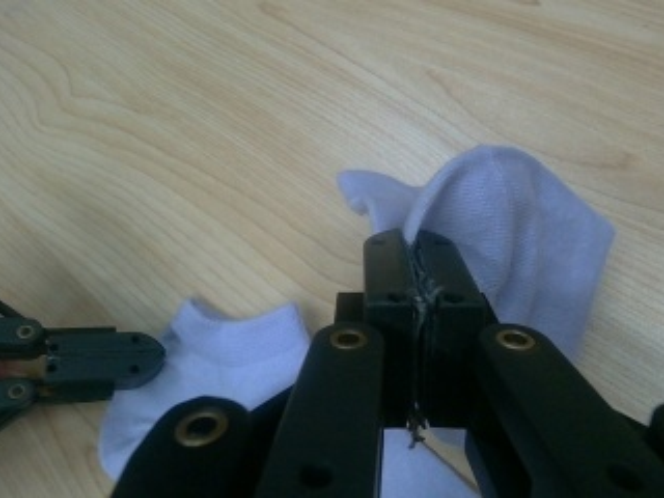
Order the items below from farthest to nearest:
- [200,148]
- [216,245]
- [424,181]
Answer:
[200,148] → [216,245] → [424,181]

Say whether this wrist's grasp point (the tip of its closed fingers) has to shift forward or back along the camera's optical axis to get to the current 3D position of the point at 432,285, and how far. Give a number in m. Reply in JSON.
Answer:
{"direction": "back", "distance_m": 0.029}

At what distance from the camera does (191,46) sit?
27.0 centimetres

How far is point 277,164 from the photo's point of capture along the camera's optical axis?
220mm

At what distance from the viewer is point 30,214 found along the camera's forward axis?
258 millimetres

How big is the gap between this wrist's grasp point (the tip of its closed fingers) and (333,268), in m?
0.082

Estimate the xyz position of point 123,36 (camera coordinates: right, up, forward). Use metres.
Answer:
(-0.131, 0.135, 0.292)

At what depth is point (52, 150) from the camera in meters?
0.272

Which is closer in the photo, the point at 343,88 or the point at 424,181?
the point at 424,181

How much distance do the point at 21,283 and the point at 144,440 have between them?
0.229 m

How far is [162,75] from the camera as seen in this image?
0.878ft

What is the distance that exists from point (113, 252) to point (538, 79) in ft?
0.715

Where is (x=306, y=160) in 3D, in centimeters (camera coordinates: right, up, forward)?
(-1.2, 4.2, 21.6)

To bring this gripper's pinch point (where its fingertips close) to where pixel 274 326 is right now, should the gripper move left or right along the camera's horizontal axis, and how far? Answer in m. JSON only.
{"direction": "left", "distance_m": 0.037}

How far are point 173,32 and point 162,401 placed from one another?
21.6 centimetres

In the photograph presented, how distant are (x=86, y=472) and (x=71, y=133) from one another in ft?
0.610

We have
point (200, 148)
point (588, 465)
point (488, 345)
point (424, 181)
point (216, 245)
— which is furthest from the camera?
point (200, 148)

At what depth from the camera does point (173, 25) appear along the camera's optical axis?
0.281 meters

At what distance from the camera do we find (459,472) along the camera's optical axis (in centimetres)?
15.0

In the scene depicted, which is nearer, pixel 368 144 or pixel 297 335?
pixel 297 335

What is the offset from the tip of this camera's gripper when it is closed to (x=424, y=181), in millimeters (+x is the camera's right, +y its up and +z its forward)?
(24, 36, 82)

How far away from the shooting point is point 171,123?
252 millimetres

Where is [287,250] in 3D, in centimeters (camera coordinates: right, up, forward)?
(-1.9, 0.0, 20.2)

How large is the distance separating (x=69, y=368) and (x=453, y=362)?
0.148 metres

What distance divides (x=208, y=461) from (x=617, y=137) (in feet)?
0.628

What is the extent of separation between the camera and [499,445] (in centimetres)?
6.6

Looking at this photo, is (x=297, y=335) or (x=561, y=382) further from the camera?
(x=297, y=335)
